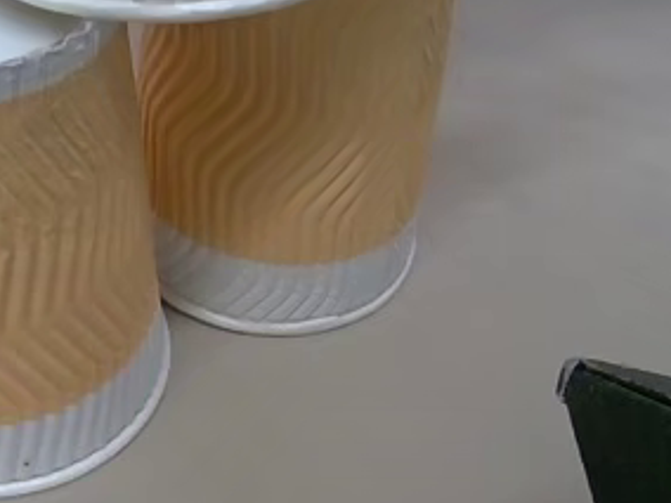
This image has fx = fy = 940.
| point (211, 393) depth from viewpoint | 190 millimeters |
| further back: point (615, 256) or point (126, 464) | Point (615, 256) |
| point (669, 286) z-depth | 233 millimeters |
